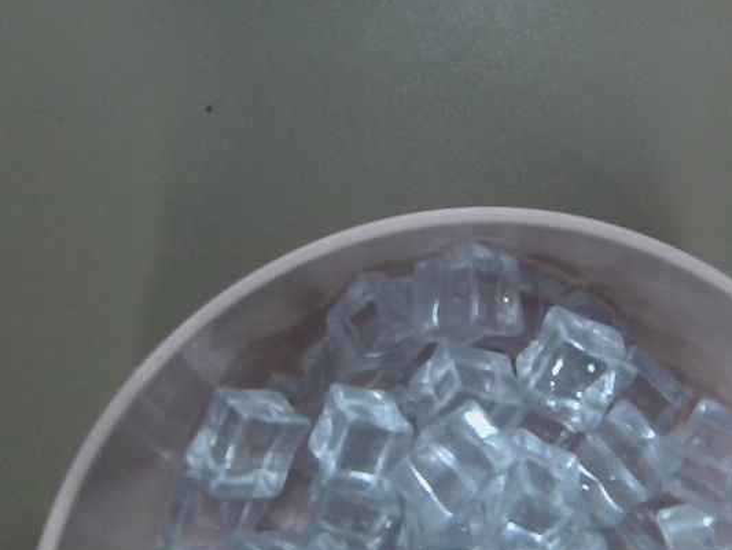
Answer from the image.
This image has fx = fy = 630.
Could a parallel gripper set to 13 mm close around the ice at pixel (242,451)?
no
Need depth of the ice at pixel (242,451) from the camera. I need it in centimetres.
approx. 17.6 cm
